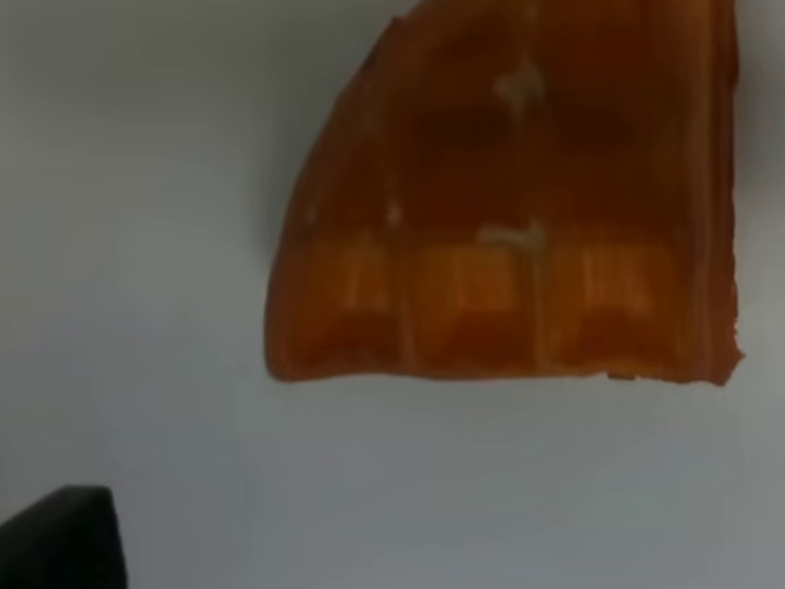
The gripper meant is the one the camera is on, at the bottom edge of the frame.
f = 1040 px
(1) Quick one: lateral offset from the jaws to the waffle (mm)?
Solution: left by 10 mm
(2) Going 40 mm along the direction the fingers point: short of the waffle still? (Y/N)
Solution: Y
(3) In the wrist cam, what up/down offset separates the end effector's pointing axis from the waffle (mm)?
Solution: up by 23 mm
